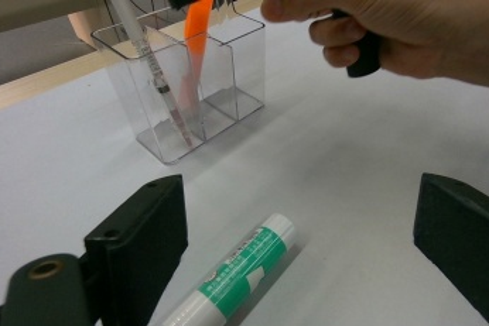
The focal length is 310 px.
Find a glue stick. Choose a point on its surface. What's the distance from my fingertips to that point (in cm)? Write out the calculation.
Where the fingertips would meet: pixel (303, 190), depth ~ 11.4 cm
Glue stick: pixel (198, 316), depth ~ 16.3 cm
Forward = object depth - fingertip depth = 16.3 - 11.4 = 4.9 cm
Right of the fingertips ~ -5.2 cm
Down from the fingertips ~ 7.1 cm
Straight-line distance = sqrt(forward**2 + right**2 + down**2) = sqrt(4.9**2 + (-5.2)**2 + 7.1**2) = 10.1 cm
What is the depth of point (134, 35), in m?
0.231
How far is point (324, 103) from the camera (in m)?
0.338
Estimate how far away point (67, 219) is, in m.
0.232
